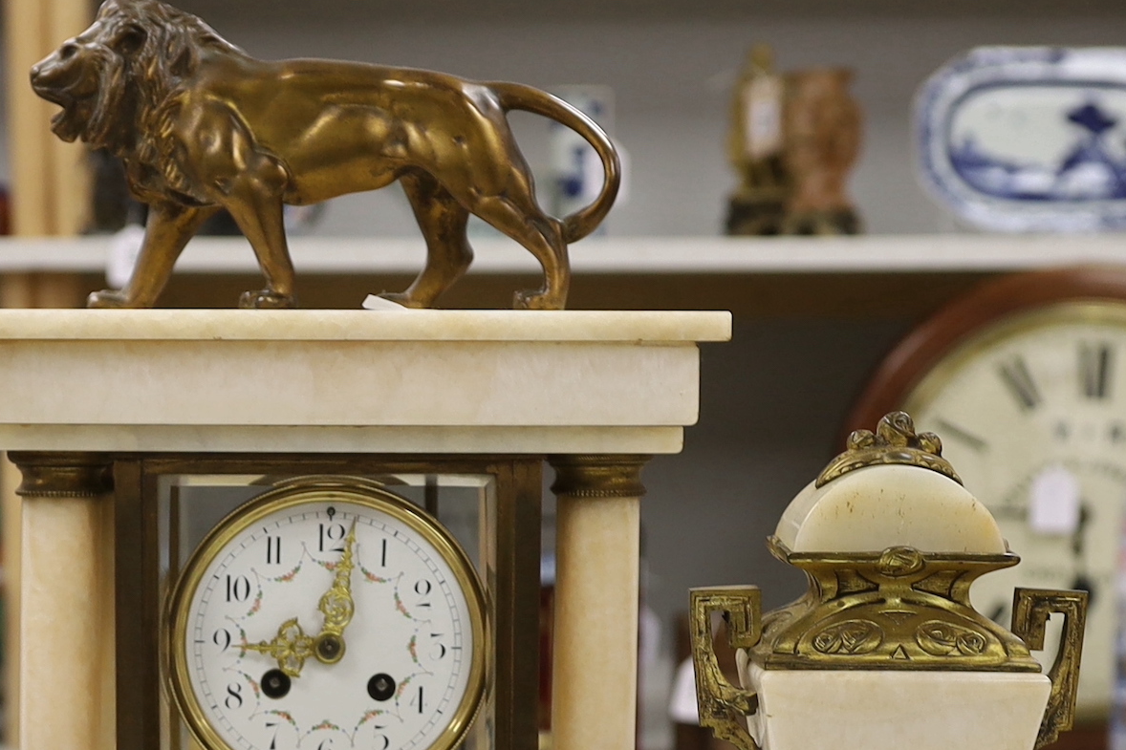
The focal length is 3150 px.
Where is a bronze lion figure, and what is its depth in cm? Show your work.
Location: (304, 149)
Edge pixels: (31, 83), (608, 209)
Size in pixels = √((608 − 31)² + (209 − 83)²) = 591 px
Actual size ≈ 19.7 cm
Depth = focal length × actual size / size in pixels = 3150 × 19.7 / 591 = 105.0 cm
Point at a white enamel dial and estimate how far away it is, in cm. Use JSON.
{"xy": [328, 644], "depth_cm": 104.5}
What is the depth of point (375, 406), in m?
1.015
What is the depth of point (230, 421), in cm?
101.8
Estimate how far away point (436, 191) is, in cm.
106.6
